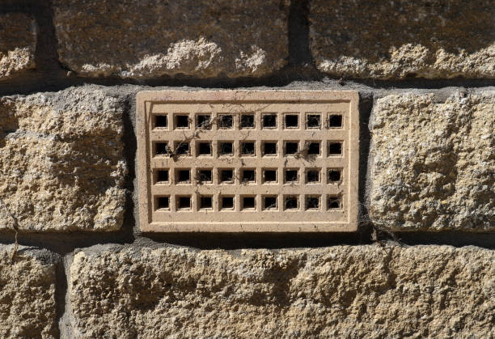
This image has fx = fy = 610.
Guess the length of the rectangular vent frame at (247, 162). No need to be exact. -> ~216 millimetres
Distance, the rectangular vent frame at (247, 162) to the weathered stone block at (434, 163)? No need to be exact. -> ~180 millimetres
